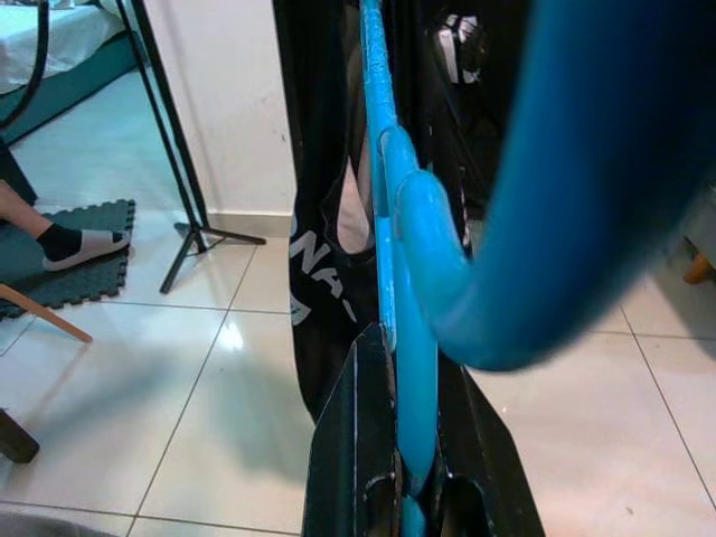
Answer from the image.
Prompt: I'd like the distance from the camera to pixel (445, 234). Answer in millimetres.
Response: about 62 millimetres

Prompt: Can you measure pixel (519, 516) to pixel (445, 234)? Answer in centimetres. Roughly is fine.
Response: about 4 centimetres

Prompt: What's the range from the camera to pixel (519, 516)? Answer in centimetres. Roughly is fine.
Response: about 6 centimetres

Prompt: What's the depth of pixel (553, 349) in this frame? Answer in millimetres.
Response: about 61 millimetres

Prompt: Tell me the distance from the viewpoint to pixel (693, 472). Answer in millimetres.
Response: about 876 millimetres

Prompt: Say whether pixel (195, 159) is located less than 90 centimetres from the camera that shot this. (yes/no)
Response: no

